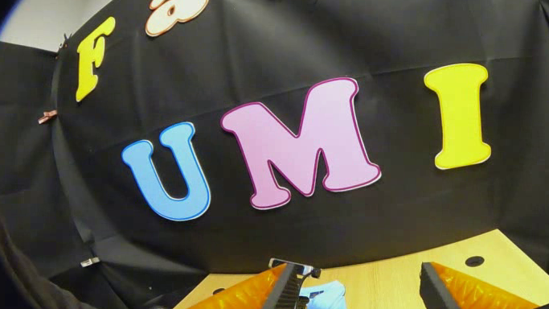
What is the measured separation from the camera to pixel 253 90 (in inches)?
25.93

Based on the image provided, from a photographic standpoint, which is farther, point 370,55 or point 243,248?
point 243,248

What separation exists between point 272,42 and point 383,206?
0.59 metres

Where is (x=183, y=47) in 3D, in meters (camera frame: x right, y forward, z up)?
(-0.301, 0.688, 0.352)

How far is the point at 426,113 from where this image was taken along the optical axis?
1.817ft

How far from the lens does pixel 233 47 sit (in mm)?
654

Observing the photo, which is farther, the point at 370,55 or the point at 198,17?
the point at 198,17

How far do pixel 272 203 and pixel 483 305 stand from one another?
2.140 feet

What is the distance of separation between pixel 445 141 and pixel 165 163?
0.81 m

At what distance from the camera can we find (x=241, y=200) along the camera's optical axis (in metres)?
0.73

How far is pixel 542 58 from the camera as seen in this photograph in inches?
14.82

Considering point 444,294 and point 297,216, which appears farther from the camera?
point 297,216

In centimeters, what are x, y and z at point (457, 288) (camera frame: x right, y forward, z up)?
(7.9, 8.1, -7.4)

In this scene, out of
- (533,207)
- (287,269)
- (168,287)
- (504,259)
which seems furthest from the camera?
(168,287)

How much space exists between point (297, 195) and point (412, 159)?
0.33 meters

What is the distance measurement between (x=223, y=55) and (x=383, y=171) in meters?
0.57

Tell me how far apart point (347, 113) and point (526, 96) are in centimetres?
53.8

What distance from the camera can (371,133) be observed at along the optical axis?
60.5cm

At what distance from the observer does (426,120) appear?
558 millimetres

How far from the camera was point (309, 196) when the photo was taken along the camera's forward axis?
679 mm

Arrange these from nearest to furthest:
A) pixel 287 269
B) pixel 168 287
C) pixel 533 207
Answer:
pixel 287 269 < pixel 533 207 < pixel 168 287

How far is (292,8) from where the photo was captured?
0.60 meters

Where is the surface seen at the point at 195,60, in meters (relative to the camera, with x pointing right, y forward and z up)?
(-0.248, 0.684, 0.299)
